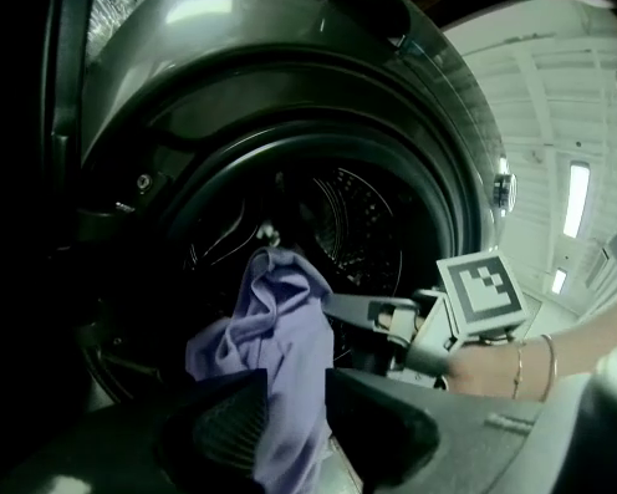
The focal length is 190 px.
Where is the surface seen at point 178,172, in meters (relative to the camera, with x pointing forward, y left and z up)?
(0.102, 0.080, 0.050)

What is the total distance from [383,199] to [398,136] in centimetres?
11.6

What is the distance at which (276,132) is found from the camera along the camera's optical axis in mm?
115

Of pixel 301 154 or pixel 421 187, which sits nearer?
pixel 301 154

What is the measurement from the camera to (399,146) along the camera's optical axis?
5.99 inches

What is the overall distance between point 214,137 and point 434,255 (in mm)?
264

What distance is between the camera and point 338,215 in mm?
646

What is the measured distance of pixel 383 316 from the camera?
0.157m

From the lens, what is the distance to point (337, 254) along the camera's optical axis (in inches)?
26.62

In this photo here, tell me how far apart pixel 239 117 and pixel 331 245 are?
1.911 ft

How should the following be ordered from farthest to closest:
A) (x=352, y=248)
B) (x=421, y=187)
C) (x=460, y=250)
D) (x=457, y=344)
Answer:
(x=352, y=248), (x=460, y=250), (x=421, y=187), (x=457, y=344)

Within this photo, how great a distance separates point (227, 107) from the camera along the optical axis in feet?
0.319

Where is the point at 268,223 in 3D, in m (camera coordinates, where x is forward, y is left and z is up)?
(0.596, 0.129, 0.078)

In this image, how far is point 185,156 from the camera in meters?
0.100

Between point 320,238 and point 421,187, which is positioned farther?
point 320,238

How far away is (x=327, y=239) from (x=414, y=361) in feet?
1.811

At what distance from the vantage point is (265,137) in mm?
114
